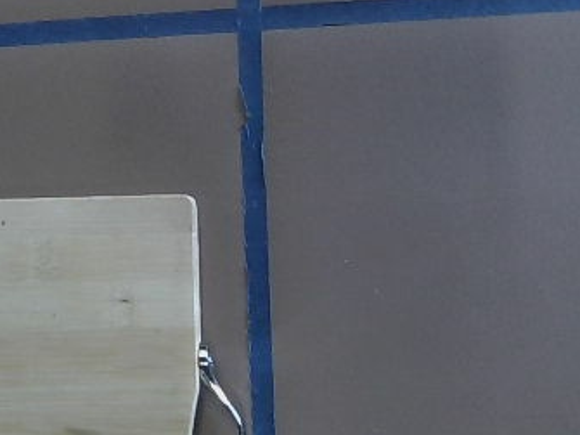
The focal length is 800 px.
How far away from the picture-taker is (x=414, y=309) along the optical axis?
346 mm

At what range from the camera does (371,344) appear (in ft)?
1.132

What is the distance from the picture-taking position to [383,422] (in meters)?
0.344

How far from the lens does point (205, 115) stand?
1.141 feet

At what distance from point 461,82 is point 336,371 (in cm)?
13.4

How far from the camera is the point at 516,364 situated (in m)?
0.345

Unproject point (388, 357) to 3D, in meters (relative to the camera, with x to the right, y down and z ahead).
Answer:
(0.042, 0.060, 0.345)

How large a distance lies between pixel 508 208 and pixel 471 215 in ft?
0.050

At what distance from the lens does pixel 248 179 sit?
347 millimetres

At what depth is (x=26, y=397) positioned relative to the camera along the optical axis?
33.0 centimetres

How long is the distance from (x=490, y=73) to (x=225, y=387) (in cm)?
17.5

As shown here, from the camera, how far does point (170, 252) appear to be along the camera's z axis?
1.105ft

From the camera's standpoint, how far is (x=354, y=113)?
0.348 meters

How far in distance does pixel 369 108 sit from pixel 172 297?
11.7cm

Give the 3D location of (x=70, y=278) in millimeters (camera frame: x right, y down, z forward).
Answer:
(-94, 26, 333)

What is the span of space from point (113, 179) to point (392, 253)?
12.5 centimetres

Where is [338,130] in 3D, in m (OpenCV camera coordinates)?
(0.021, -0.037, 0.348)

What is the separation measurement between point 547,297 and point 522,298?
11mm
